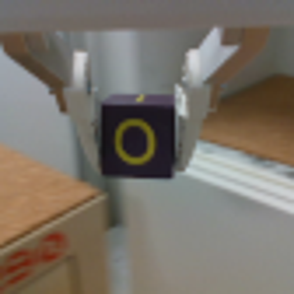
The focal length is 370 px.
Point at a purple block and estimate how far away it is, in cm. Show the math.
Pixel: (138, 131)
Endpoints: (138, 96), (138, 176)
Size in the image = 176 - 96 = 80 px
True size ~ 4.5 cm
Distance from the camera = focal length * true size / size in the image = 370 * 4.5 / 80 = 20.8 cm
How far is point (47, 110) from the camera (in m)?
0.654
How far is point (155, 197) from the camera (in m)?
0.416
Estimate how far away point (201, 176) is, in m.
0.367
